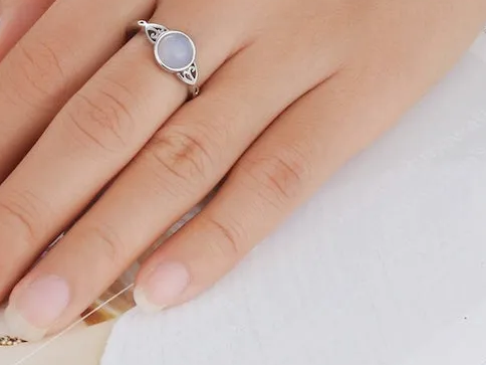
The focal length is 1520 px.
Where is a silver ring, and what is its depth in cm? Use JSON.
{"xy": [174, 53], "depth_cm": 33.1}
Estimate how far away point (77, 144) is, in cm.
32.2
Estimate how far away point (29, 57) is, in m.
0.34
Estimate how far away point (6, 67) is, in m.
0.34
